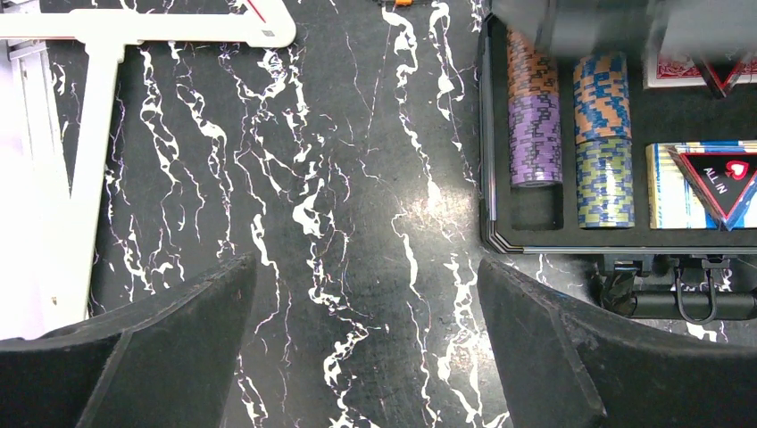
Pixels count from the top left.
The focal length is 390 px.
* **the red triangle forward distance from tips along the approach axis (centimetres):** 11.3
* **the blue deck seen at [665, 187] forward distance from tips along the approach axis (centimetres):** 11.9
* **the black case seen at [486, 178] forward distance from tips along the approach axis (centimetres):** 15.1
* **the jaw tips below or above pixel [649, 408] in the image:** above
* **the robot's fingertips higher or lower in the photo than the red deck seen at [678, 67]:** lower
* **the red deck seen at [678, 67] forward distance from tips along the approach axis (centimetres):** 19.6
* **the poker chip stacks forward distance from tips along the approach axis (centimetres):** 16.4
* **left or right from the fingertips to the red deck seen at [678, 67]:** right
